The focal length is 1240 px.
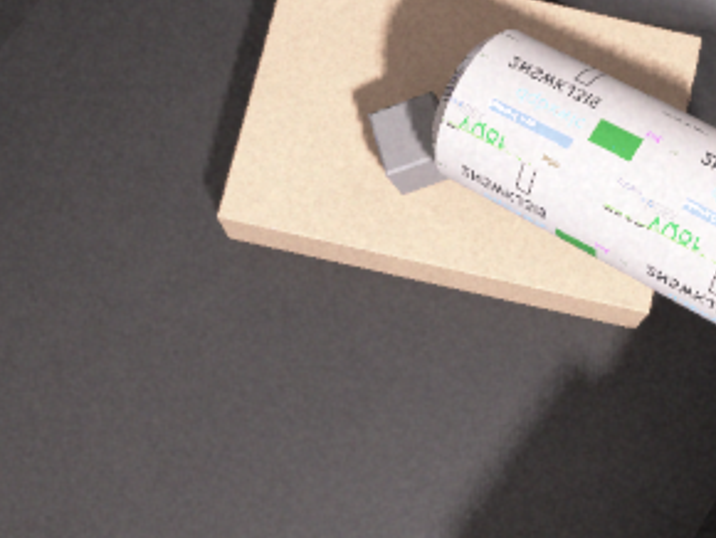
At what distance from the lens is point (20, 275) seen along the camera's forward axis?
0.562 meters

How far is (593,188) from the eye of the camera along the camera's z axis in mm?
425

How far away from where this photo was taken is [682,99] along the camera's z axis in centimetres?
52.7

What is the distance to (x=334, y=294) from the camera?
0.553m

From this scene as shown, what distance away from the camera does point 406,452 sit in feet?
1.758
